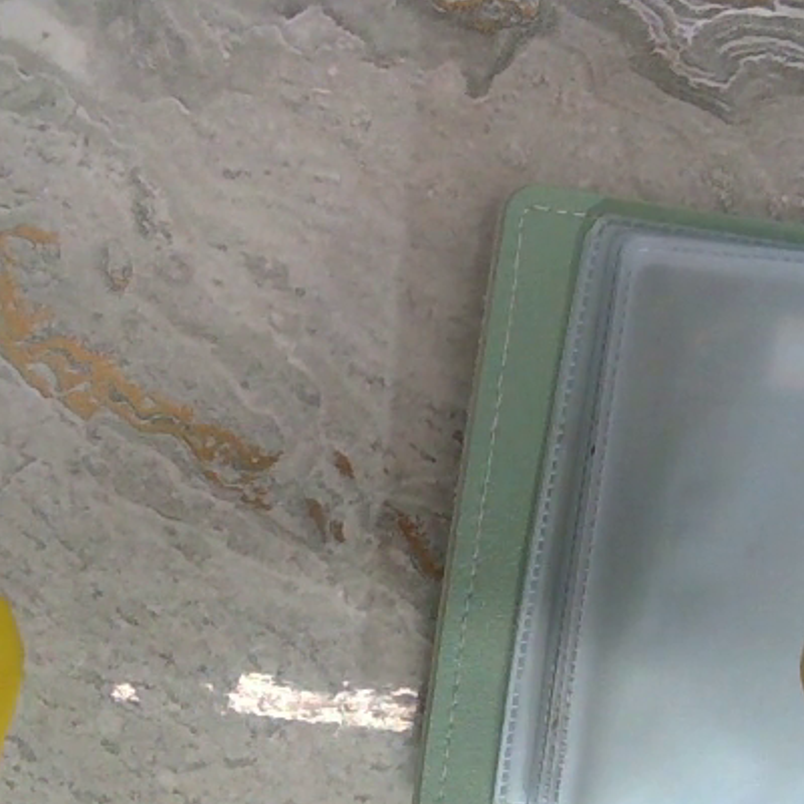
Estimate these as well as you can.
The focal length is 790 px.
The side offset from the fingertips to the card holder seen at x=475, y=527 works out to 1.0 centimetres to the right.
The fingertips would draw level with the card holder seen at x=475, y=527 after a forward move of 2.9 centimetres.
